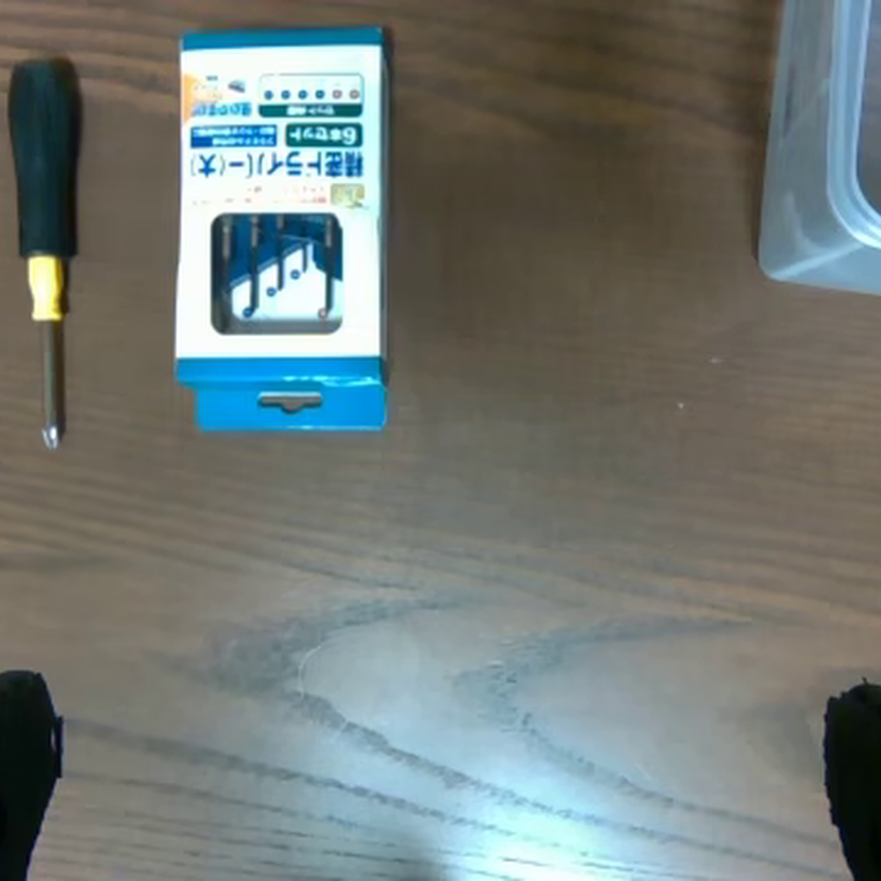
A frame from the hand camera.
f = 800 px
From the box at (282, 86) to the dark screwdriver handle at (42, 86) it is 9.8 cm.
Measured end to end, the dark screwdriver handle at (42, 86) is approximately 7.6 cm.
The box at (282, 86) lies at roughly 29.2 cm from the camera.
